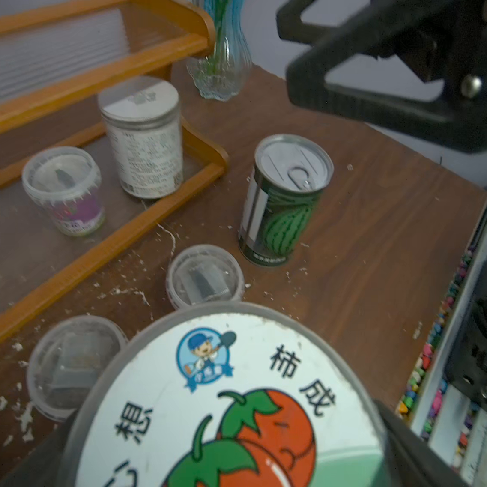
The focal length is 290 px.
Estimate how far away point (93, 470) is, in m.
0.064
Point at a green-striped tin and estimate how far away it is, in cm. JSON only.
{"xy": [293, 168], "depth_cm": 26.4}
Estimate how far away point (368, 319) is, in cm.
32.4
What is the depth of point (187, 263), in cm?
26.5
